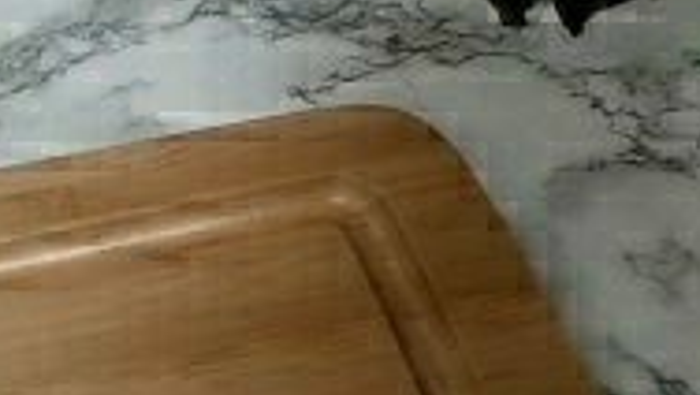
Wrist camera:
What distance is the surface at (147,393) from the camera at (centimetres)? 18.1
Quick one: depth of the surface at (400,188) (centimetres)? 19.8
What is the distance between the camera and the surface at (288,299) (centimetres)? 18.8
